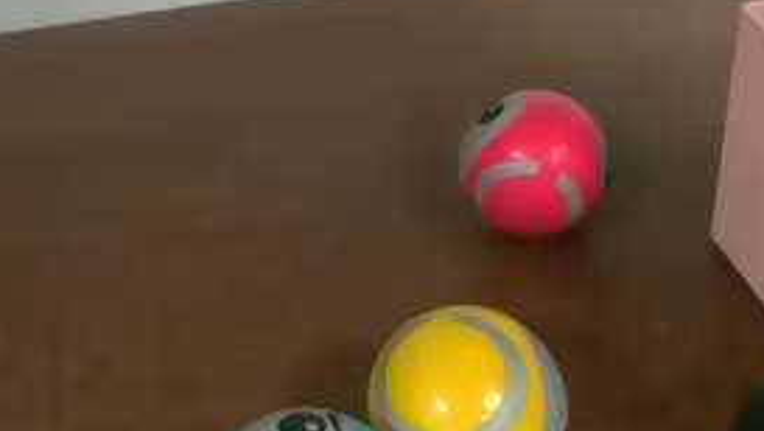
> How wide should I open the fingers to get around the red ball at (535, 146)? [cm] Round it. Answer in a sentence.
To fit around the red ball at (535, 146), the fingers should spread 6 cm.
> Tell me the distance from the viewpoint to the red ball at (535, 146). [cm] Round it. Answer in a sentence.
The camera sees the red ball at (535, 146) at a depth of 35 cm.
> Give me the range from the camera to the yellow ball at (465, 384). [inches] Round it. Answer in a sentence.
From where the picture was taken, the yellow ball at (465, 384) is about 10 in away.
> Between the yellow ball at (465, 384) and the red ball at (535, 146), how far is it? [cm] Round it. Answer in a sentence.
The yellow ball at (465, 384) lies at a distance from the red ball at (535, 146) of about 13 cm.
